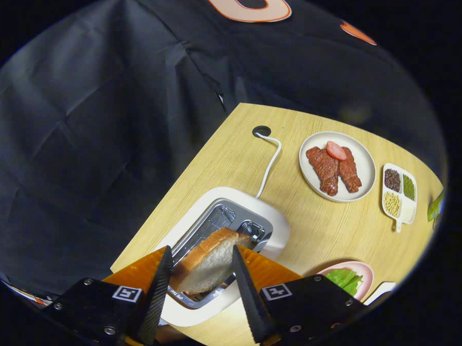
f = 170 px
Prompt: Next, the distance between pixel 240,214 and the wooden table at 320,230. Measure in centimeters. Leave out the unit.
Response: 22.3

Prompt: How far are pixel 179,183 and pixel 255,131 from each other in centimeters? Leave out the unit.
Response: 29.2

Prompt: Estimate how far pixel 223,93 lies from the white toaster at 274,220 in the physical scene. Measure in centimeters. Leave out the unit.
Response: 85.5

